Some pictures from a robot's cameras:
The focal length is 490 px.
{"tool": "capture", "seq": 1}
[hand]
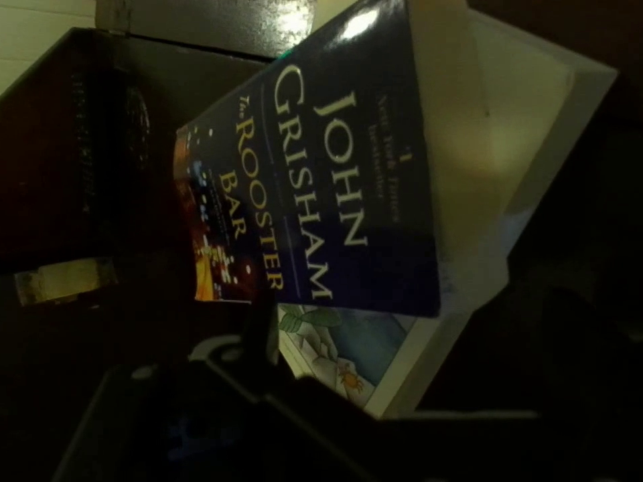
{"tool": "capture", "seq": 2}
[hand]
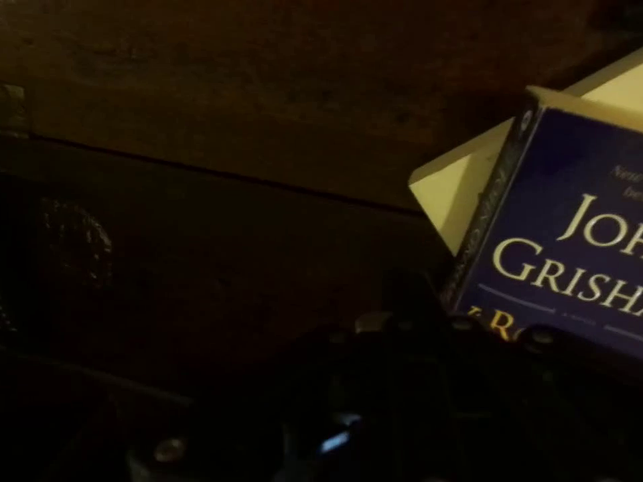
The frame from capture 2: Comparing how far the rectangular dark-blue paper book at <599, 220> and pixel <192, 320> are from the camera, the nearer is the rectangular dark-blue paper book at <599, 220>.
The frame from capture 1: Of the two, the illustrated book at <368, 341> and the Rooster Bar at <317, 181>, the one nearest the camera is the Rooster Bar.
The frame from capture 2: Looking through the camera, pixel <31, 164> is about 0.350 m away.
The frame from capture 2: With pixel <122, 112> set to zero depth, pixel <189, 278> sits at 0.049 m.
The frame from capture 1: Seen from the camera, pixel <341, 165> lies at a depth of 0.176 m.
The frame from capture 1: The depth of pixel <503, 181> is 0.160 m.
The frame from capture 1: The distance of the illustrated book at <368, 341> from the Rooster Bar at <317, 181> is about 0.080 m.
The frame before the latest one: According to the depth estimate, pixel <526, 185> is 0.159 m from the camera.
